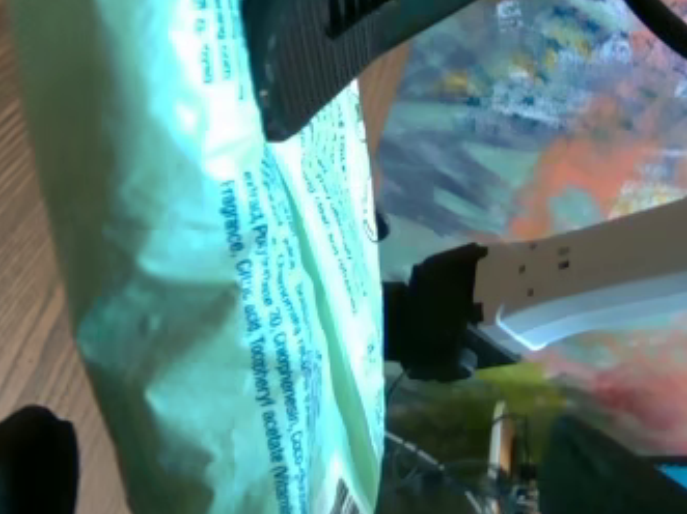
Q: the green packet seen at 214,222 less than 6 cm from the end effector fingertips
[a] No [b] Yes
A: b
